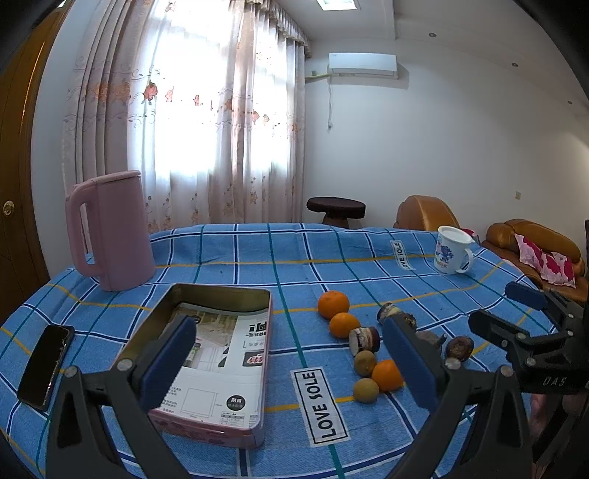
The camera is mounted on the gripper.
**Question:** the point at x=255, y=210 vs the point at x=345, y=274, which is further away
**Answer:** Probably the point at x=255, y=210.

**Question:** the point at x=344, y=134 vs the point at x=203, y=154, which is further away
**Answer:** Probably the point at x=344, y=134.

**Question:** the point at x=316, y=83 vs the point at x=365, y=276, which is further away
**Answer:** Probably the point at x=316, y=83.

**Question:** Camera-to-point at x=352, y=194 range in m?
**Answer:** Close to 2.51 m.

